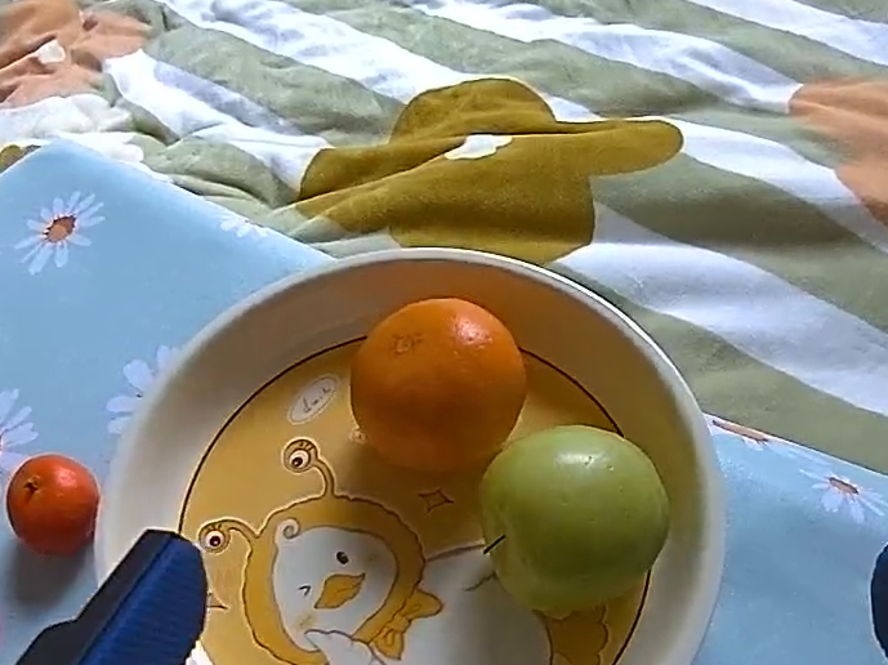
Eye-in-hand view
Prompt: Looking at the green apple, how wide is it?
Response: Somewhere near 5.3 centimetres.

Prompt: What is the distance between the camera and the orange?
Response: The depth is 24.0 centimetres.

